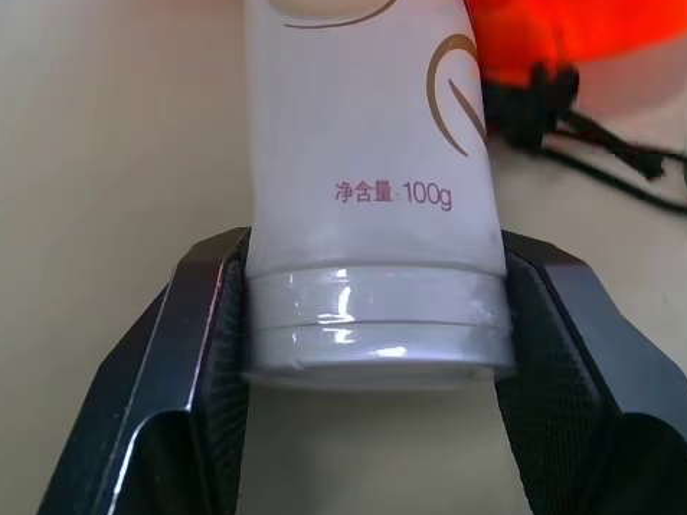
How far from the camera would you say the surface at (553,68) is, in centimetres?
Approx. 10.9 centimetres.
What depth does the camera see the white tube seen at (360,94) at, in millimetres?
Approx. 84 millimetres.
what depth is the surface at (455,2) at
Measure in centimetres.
Approx. 9.8 centimetres.
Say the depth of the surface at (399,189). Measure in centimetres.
Approx. 7.9 centimetres.
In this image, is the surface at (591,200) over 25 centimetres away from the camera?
No.
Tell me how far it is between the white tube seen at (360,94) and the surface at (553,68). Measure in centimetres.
Approx. 4.7 centimetres.
